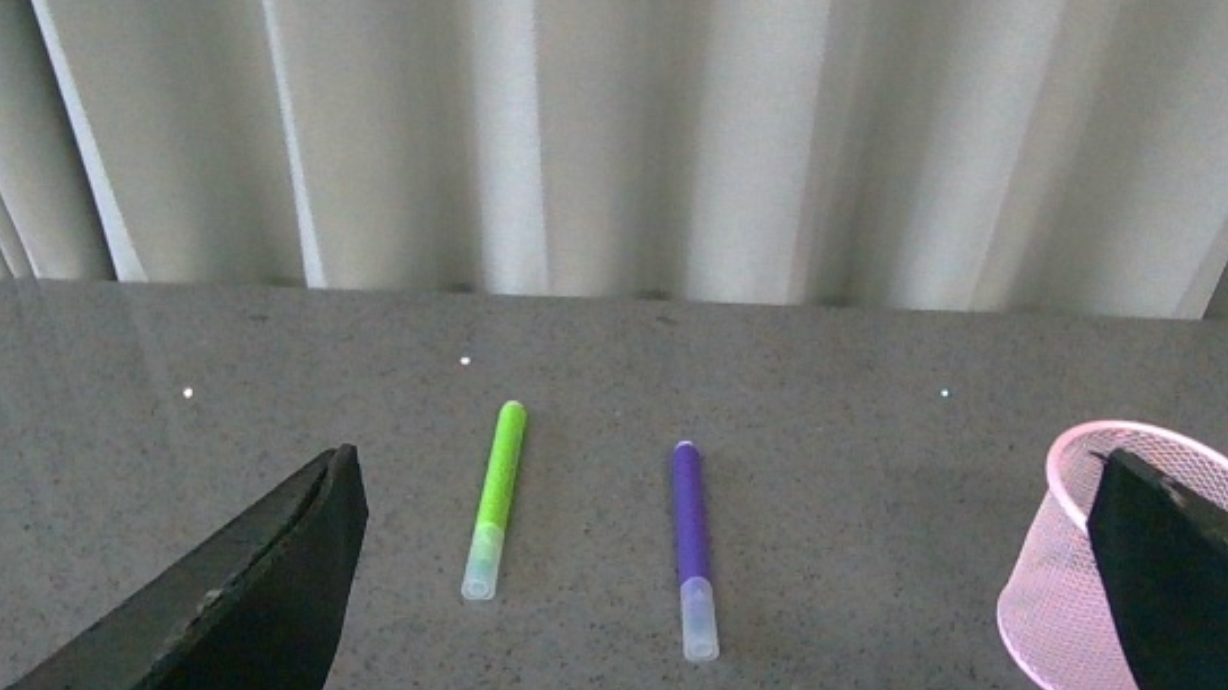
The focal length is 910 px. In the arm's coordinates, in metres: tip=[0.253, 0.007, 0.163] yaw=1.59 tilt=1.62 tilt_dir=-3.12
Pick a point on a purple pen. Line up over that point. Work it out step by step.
Purple pen: at (695, 587)
Where the gripper would land: below the image
Offset right in the image ≈ 0.026 m
Offset up in the image ≈ 0.234 m
Image right, in the arm's axes = (cos(yaw), sin(yaw)) = (cos(1.59), sin(1.59)) = (-0.019, 1.000)
Image up, in the arm's axes = (-sin(yaw), cos(yaw)) = (-1.000, -0.019)
Move = offset right × image right + offset up × image up = 0.026 × (-0.019, 1.000) + 0.234 × (-1.000, -0.019) = (-0.234, 0.022) m
New position = tip + move = (0.253, 0.007) + (-0.234, 0.022) = (0.019, 0.029) m
Distance to move = √((-0.234)² + 0.022²) = 0.235 m
Already lined up (within 0.02 m)? 0.235 ≥ 0.02, so no
